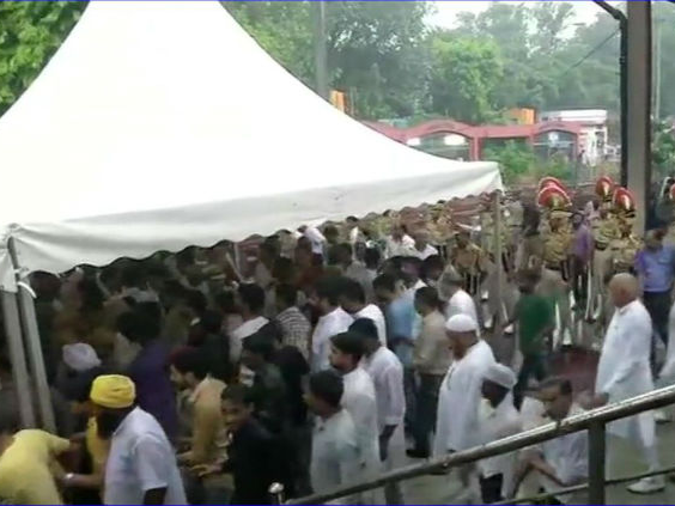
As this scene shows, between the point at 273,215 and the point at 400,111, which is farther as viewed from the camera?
the point at 400,111

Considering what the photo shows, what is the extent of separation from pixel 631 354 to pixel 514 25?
38.5 feet

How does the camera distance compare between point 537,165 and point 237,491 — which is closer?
point 237,491

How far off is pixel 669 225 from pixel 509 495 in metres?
5.97

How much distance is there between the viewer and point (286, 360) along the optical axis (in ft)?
18.4

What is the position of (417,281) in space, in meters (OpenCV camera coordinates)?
(0.63, 0.23, 7.73)

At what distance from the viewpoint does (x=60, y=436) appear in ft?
17.4

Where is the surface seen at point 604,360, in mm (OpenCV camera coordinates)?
(1639, 660, 5981)

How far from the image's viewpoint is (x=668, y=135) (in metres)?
14.1

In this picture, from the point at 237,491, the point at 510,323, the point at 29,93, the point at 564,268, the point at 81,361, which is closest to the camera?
the point at 237,491

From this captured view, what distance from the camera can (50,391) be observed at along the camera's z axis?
5.47 metres

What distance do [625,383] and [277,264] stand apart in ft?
9.97

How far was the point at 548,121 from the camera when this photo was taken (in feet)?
54.2

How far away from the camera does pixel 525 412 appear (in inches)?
194

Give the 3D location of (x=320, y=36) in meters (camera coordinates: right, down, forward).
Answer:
(-0.26, -3.21, 14.47)

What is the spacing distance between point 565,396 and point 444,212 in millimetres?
7417

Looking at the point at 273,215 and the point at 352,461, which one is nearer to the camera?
the point at 352,461

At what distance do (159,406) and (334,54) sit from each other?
1270cm

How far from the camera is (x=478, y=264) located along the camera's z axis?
10.2 metres

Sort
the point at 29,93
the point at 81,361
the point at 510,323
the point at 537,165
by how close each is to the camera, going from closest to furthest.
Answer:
the point at 81,361 < the point at 29,93 < the point at 510,323 < the point at 537,165

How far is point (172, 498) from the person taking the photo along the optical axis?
4.20 m

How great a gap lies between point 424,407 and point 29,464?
3.15m

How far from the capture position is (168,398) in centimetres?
542
